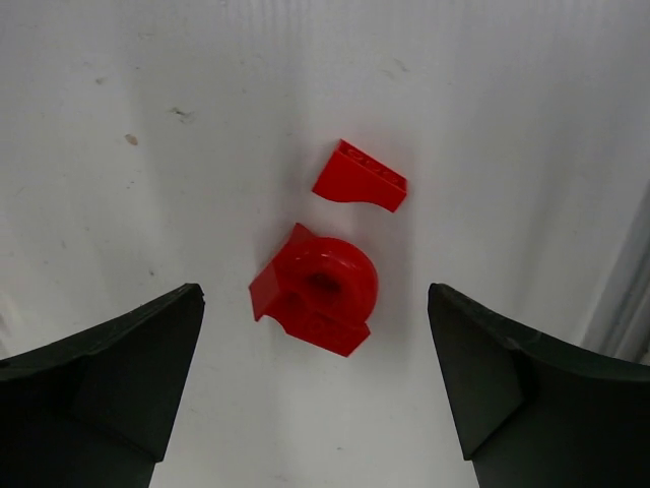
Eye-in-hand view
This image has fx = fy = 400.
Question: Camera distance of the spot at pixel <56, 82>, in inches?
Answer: 6 inches

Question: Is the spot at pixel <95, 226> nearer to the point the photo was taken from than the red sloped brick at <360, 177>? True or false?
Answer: false

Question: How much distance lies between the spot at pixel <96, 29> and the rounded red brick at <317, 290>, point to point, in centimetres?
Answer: 13 centimetres

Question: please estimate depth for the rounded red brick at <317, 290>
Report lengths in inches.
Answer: 6 inches

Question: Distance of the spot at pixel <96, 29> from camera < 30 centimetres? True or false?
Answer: true

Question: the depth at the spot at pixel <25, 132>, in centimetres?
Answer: 17 centimetres

